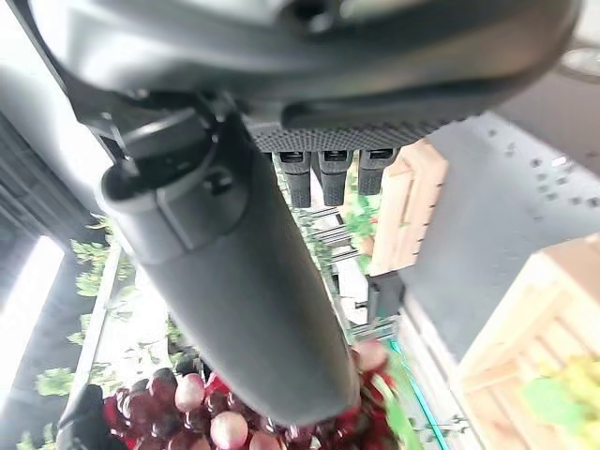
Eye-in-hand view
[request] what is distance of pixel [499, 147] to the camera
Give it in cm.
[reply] 44.8 centimeters
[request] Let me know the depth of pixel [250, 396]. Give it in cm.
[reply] 7.3 centimeters
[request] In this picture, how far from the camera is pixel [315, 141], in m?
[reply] 0.082 meters
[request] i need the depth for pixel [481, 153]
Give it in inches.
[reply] 19.0 inches
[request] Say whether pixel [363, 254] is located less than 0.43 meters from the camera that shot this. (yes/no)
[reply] No
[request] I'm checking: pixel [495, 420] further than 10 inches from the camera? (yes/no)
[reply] Yes
